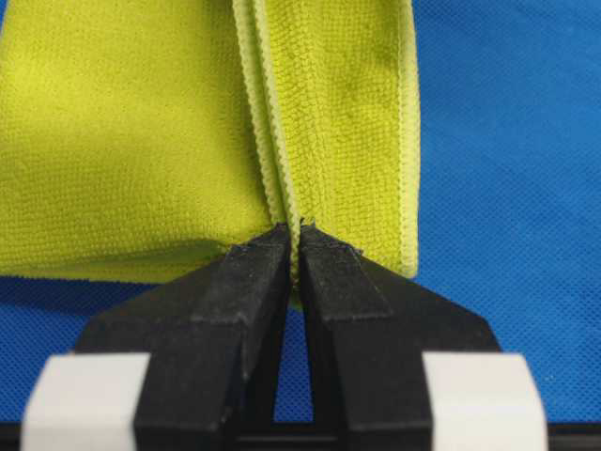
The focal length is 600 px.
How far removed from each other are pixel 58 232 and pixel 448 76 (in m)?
0.11

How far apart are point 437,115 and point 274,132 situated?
4.5cm

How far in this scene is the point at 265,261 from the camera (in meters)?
0.11

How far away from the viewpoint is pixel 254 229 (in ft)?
0.50

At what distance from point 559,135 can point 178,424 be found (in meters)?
0.14

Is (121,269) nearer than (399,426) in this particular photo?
No

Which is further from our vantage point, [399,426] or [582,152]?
[582,152]

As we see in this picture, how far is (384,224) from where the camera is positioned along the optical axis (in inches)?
6.19

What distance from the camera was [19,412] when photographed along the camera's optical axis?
0.15m

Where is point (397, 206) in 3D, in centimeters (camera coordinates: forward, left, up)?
(15.8, -2.8, 0.4)

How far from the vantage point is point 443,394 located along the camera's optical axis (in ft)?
0.21

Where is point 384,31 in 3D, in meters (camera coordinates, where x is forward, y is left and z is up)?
(0.163, -0.026, 0.052)

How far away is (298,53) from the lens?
157 millimetres

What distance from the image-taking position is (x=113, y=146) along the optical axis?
0.16m

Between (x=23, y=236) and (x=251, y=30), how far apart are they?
81mm

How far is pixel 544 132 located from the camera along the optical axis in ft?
0.52

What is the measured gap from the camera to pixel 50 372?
6.9 cm

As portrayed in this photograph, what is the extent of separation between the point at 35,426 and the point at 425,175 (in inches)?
4.69

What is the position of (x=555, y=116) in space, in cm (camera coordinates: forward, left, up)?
(16.0, -7.1, 2.8)

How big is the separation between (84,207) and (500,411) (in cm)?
12.1
